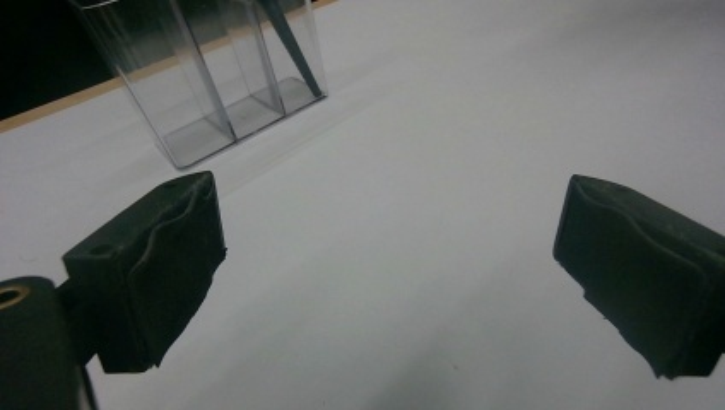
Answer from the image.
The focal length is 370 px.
1. What's the front-to-back distance from the spot at pixel <195, 257> to the spot at pixel <387, 82>, relative to the camera? A rough figure will do.
By about 223 millimeters.
